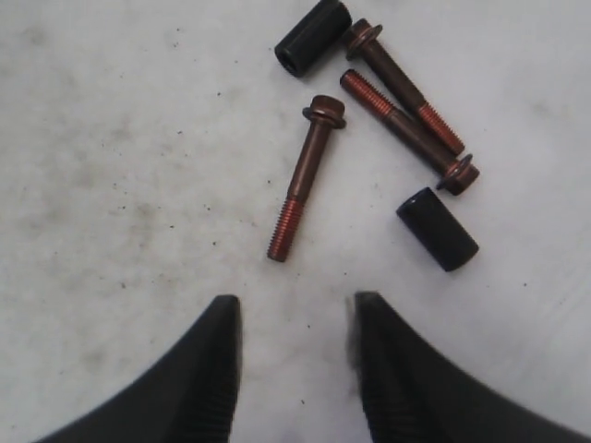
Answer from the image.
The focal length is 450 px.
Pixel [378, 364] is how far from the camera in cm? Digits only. 9.6
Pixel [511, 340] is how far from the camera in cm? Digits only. 20.0
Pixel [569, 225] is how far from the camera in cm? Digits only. 20.8
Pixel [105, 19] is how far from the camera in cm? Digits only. 21.0
